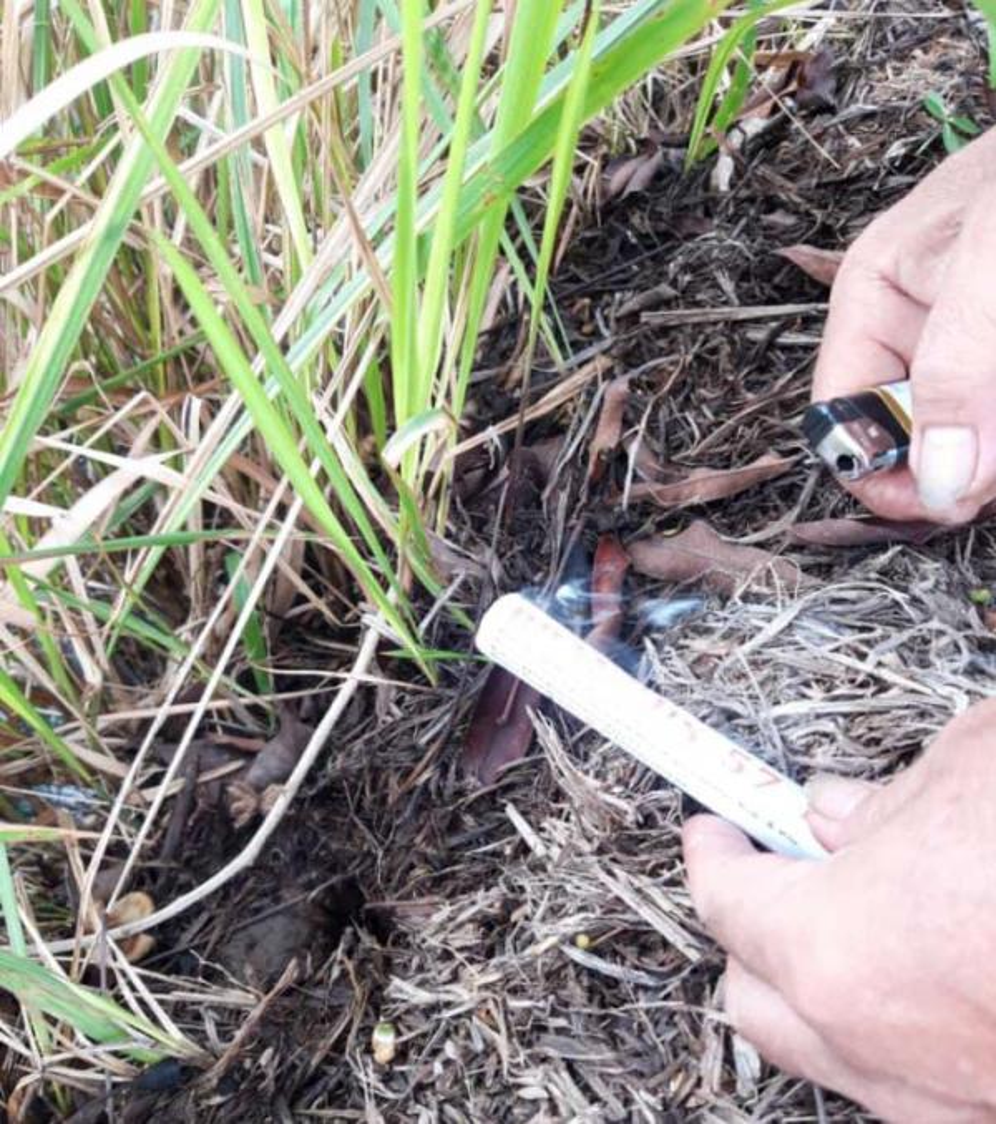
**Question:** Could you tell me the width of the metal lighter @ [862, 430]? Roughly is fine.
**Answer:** 2 cm

